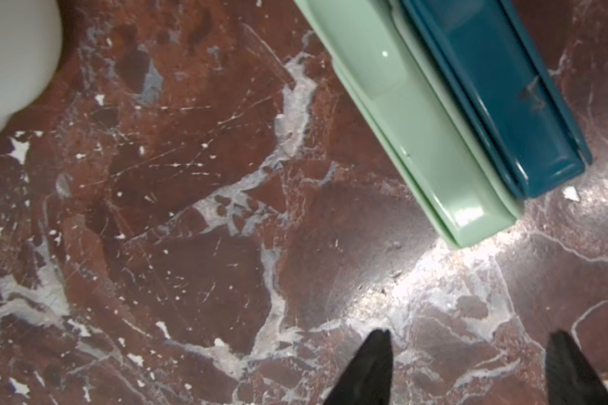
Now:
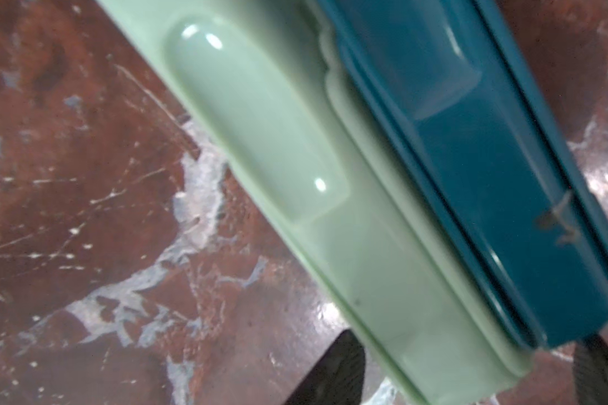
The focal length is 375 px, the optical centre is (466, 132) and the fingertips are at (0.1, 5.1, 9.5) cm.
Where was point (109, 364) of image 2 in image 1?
[219, 251]
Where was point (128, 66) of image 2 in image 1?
[252, 24]
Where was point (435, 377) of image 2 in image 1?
[460, 213]
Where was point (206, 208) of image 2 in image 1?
[297, 125]
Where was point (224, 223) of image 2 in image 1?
[308, 136]
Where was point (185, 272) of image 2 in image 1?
[279, 175]
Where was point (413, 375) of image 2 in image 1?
[444, 215]
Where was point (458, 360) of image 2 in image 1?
[474, 203]
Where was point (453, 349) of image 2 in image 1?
[470, 195]
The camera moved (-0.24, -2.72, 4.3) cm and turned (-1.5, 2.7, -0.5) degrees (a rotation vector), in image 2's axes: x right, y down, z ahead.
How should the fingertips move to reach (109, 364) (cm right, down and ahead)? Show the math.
Same point in image 1: (219, 251)
Lens distortion: small
Without the rotation = (219, 251) rotated by (1.5, -2.7, 0.5) degrees = (194, 242)
Shift in y = 242 − 364 = -122 px
Pixels from centre = 242 − 132 = 110 px
Depth = (focal length × move down − pixels from centre × move ahead) / shift = (375 × (-2.72) − 110 × 4.3) / (-122) = (-1020 − 473) / (-122) = -1493 / (-122) = 12.2 cm
Right of the camera ≈ -11.7 cm
Down from the camera ≈ 7.1 cm
From the fingertips = (right, down, depth) − fingertips = (-11.7, 7.1, 12.2) − (0.1, 5.1, 9.5) = (-11.8, 2.0, 2.7) cm
Between the fingers? no
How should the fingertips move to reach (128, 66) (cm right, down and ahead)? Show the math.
Same point in image 1: (252, 24)
Lens distortion: small
Without the rotation = (252, 24) rotated by (1.5, -2.7, 0.5) degrees = (227, 8)
Shift in x = 227 − 128 = 99 px
Pixels from centre = 227 − 466 = -239 px
Depth = (focal length × move right − pixels from centre × move ahead) / shift = (375 × (-0.24) − (-239) × 4.3) / 99 = (-90 − (-1027.7)) / 99 = 937.7 / 99 = 9.5 cm
Right of the camera = (x − centre x) × depth / focal length = (128 − 466) × 9.5 / 375 = -8.6 cm
Down from the camera = (y − centre y) × depth / focal length = (66 − 132) × 9.5 / 375 = -1.7 cm
From the fingertips = (right, down, depth) − fingertips = (-8.6, -1.7, 9.5) − (0.1, 5.1, 9.5) = (-8.7, -6.8, 0.0) cm
Between the fingers? no
